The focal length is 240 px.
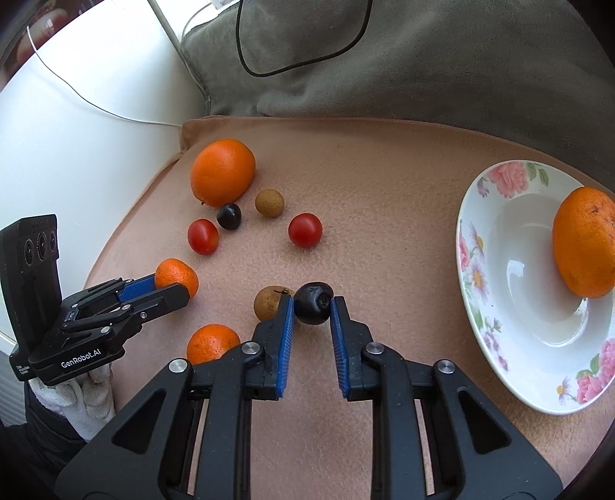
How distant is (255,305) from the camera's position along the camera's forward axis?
142 millimetres

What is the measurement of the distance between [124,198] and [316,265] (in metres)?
0.369

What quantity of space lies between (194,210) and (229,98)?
0.216m

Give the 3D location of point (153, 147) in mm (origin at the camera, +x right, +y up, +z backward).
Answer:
(-276, 170, -330)

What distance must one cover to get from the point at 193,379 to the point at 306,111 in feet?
0.932

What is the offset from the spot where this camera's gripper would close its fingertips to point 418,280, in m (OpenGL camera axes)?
(0.068, 0.013, -0.009)

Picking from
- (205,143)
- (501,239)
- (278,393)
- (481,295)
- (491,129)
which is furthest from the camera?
(205,143)

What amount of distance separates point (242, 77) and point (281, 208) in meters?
0.242

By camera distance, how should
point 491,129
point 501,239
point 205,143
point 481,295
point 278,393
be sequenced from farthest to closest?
point 205,143 > point 491,129 > point 501,239 > point 481,295 > point 278,393

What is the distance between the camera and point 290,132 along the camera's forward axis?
0.927 feet

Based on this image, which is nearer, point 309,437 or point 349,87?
point 309,437

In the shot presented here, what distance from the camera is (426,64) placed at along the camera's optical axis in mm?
135

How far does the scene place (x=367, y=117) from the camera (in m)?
0.226

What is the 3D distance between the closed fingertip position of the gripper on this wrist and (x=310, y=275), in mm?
40

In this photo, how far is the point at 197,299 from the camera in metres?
0.186

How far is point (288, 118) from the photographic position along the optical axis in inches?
11.36

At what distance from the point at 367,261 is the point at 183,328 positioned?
0.158m

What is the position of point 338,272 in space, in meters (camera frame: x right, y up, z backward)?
(0.020, -0.020, -0.160)

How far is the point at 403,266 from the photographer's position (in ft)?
0.481

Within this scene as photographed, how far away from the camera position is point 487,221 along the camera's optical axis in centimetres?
12.1

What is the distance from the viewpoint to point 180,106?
1.103 feet

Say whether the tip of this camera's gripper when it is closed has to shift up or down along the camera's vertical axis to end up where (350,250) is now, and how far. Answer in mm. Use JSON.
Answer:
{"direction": "up", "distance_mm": 32}

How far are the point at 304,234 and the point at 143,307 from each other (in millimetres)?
127

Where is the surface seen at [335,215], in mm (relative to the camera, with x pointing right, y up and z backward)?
(21, 22, -187)

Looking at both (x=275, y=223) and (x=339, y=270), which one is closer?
(x=339, y=270)

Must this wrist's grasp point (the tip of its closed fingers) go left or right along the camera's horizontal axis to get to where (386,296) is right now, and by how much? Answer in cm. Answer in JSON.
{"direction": "right", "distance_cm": 4.7}

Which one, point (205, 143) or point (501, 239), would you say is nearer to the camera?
point (501, 239)
